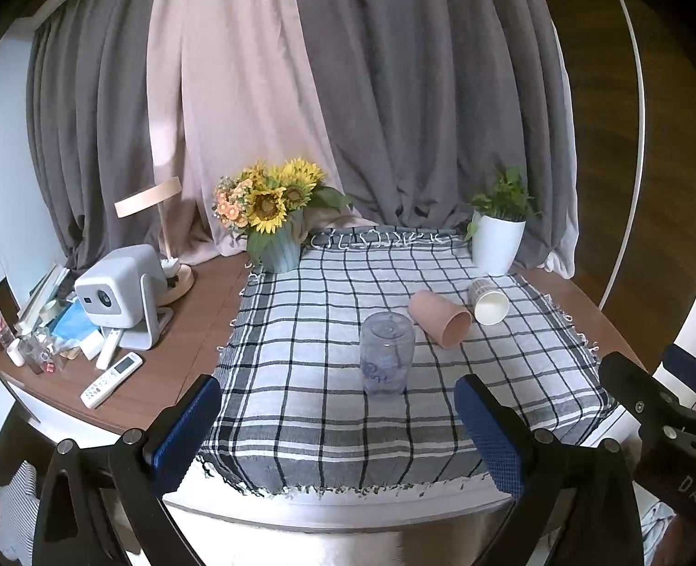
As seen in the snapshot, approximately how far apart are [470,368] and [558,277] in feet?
1.67

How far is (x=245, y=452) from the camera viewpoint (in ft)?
1.01

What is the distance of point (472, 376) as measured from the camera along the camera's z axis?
0.10 m

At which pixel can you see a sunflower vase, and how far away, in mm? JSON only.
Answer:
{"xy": [272, 213], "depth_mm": 548}

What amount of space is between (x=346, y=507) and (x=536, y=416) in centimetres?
39.5

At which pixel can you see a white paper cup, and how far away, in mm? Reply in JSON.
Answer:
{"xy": [489, 301], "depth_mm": 495}

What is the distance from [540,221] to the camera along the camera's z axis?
0.62 metres

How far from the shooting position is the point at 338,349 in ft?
1.55

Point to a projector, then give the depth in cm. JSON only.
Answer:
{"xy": [117, 283], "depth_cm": 37.7}

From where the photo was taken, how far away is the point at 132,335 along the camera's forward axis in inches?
18.73

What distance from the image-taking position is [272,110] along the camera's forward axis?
1.991 feet

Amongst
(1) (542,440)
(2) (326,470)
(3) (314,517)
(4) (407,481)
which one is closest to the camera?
(1) (542,440)

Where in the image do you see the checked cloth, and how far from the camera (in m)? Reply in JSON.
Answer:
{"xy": [294, 352], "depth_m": 0.466}

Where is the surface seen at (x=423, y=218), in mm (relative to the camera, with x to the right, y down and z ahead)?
(221, -189, 788)

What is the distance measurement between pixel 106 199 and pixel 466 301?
3.383 feet

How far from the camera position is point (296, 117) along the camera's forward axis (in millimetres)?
617

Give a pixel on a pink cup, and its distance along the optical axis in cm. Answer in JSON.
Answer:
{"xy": [440, 318], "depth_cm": 44.2}

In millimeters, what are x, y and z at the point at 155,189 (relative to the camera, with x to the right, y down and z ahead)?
(-412, -209, 483)

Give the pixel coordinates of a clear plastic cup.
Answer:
[387, 359]

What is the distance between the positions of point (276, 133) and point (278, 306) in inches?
17.55

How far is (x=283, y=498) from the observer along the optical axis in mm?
374

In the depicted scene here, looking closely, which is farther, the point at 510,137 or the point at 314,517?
the point at 510,137

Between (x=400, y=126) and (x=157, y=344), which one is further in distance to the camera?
(x=400, y=126)
